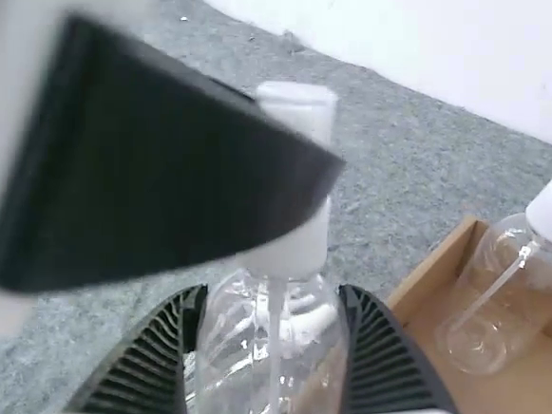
How far does the held bottle @ 262,359 sit from the point at 289,394, in inches? Answer: approximately 0.5 in
How far does the point at 233,32 sit from the point at 340,92, in inches? Answer: approximately 7.5 in
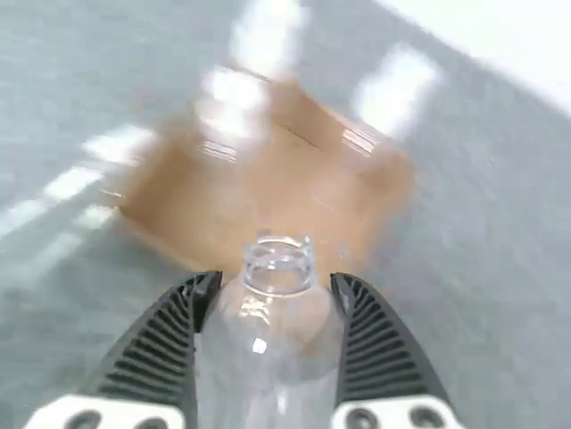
How far does the cardboard box @ 268,191 sit from the point at 169,416, in inches? Answer: approximately 11.2 in
How far does the point at 455,242 sit from the point at 176,348, in inches? Answer: approximately 13.2 in
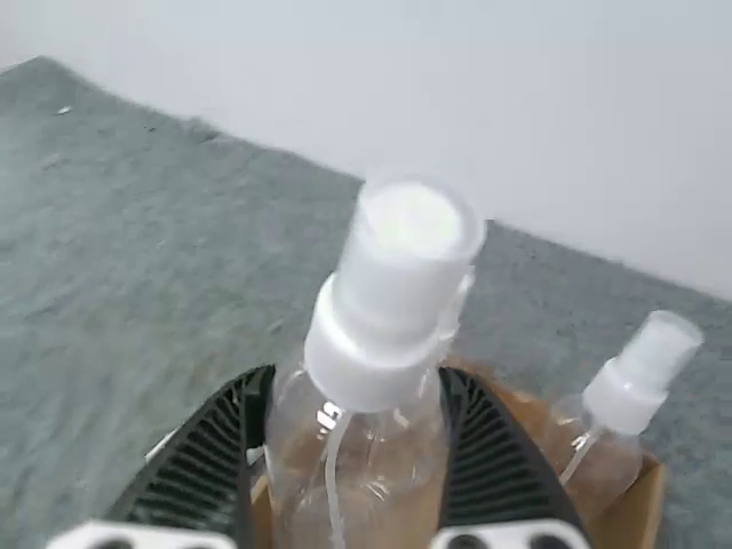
How far does the capped bottle @ 618,413 sit from the point at 114,376, in inches? Answer: approximately 11.6 in
How far does the point at 206,134 sit from the point at 366,175, in inches? Answer: approximately 7.2 in
